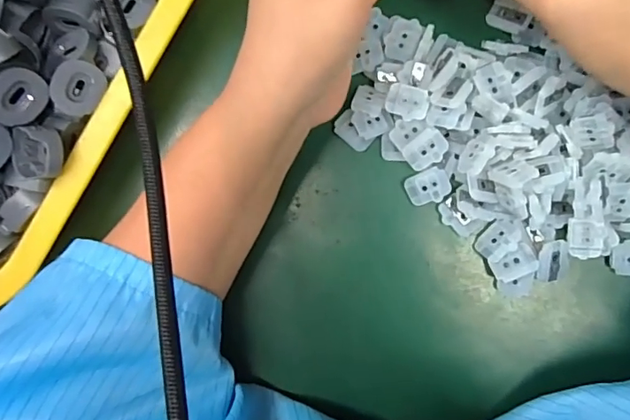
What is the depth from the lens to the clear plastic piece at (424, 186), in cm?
25.7
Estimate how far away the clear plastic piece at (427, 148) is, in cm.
25.2
